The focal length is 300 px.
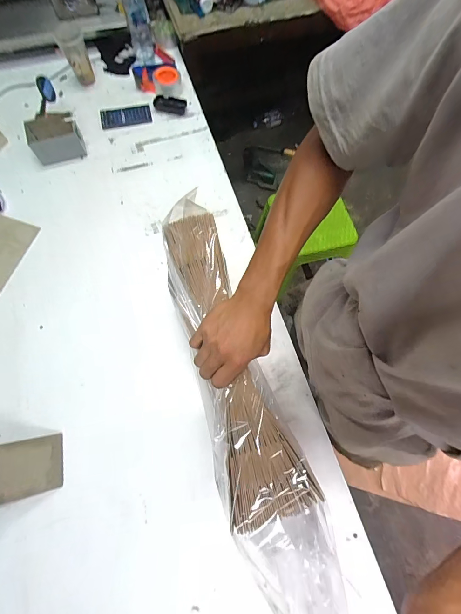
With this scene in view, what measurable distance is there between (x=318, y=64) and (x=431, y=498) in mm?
1561

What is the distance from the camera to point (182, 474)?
694mm

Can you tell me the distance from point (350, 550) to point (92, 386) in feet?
2.225

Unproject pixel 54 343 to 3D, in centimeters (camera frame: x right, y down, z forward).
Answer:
(-45.1, 9.2, 76.9)

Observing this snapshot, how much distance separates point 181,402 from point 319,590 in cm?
49.1

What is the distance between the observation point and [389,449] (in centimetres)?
49.3

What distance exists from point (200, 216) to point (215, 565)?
2.225 feet

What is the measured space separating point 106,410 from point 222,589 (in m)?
0.442

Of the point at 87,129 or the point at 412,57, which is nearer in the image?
the point at 412,57

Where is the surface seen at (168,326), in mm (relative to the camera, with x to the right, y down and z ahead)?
(-169, 52, 814)

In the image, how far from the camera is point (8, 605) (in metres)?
0.586

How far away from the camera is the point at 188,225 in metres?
0.476

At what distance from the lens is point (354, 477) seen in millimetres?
1247

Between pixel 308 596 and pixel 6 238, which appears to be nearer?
pixel 308 596

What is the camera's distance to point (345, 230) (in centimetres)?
107.7

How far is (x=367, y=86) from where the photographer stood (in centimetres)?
27.3

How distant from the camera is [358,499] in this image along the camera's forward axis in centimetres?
123.1

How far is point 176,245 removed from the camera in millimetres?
458

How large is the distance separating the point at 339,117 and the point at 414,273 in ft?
0.573

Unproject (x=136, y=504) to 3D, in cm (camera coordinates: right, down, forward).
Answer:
(-20.3, 42.7, 64.8)

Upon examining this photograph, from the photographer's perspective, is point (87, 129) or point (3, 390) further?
point (87, 129)

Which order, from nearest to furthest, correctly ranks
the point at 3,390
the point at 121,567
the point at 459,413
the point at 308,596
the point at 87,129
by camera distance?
the point at 459,413, the point at 308,596, the point at 121,567, the point at 3,390, the point at 87,129

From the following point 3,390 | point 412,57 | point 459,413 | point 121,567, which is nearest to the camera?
point 412,57
